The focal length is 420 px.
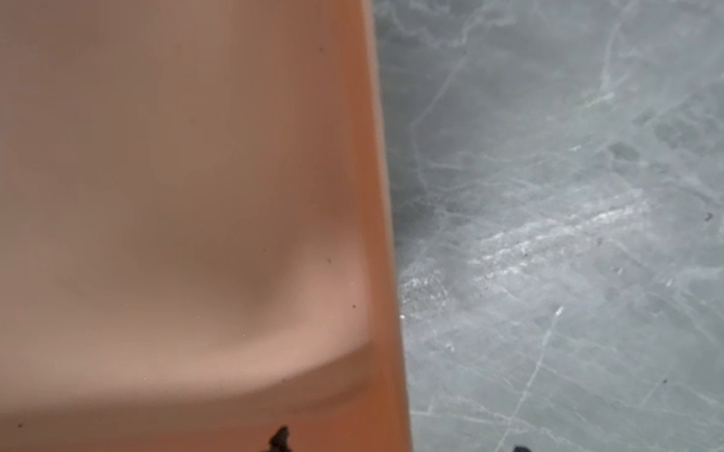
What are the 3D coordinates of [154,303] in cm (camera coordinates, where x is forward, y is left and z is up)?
(12.0, 5.5, -2.0)

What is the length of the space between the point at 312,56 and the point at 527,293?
7.9 centimetres

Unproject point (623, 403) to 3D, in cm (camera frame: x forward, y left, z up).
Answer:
(12.5, -8.4, -5.3)

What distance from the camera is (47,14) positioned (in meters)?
0.094

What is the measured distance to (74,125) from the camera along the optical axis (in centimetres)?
10.2

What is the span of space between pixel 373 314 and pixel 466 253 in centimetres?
3.0

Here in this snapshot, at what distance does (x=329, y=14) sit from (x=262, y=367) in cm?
9.1

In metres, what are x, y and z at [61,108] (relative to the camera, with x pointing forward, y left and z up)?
(0.101, 0.065, 0.024)

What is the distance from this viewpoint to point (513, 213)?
0.103 metres

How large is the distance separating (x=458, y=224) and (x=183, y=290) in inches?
2.94

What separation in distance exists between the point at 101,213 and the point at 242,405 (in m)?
0.065

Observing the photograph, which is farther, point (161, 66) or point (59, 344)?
point (59, 344)

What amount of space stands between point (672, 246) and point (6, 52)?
0.162m

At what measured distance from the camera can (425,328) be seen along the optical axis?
118mm

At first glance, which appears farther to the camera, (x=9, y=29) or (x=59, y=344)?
(x=59, y=344)

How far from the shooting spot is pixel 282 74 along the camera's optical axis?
0.311 ft

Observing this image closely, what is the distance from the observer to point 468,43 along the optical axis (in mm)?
89

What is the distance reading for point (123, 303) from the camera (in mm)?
121

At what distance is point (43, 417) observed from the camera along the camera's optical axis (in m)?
0.139

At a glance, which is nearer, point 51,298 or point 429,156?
point 429,156

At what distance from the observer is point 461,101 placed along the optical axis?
0.094 meters
